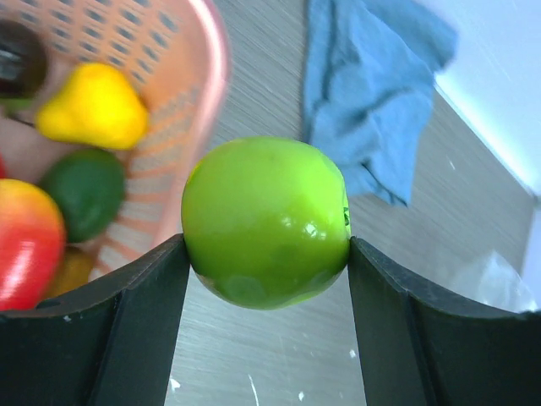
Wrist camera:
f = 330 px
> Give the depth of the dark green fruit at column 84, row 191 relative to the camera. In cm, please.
26.2 cm
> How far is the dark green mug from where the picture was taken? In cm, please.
I'd need a view that shows the dark green mug, and this one doesn't.
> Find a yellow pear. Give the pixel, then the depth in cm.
column 92, row 106, 26.9 cm
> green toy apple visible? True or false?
True
